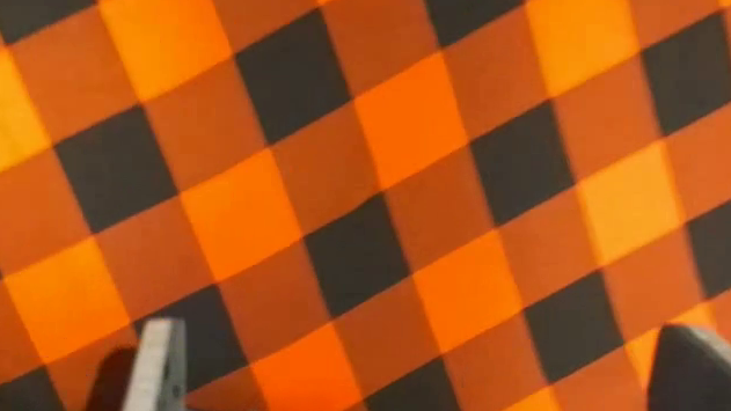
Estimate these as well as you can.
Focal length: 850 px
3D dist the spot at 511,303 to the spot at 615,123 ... 3.7 inches
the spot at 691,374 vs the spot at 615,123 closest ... the spot at 691,374
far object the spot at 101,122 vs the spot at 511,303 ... the spot at 511,303
